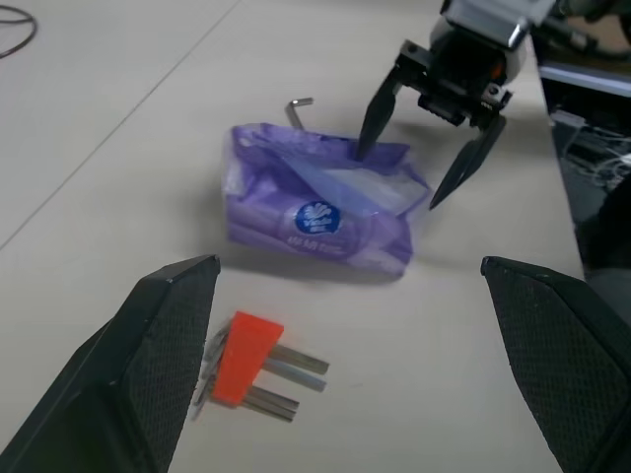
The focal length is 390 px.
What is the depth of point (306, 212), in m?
0.232
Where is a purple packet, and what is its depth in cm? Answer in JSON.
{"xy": [299, 194], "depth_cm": 23.9}
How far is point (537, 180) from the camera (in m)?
0.322
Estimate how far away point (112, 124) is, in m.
0.335
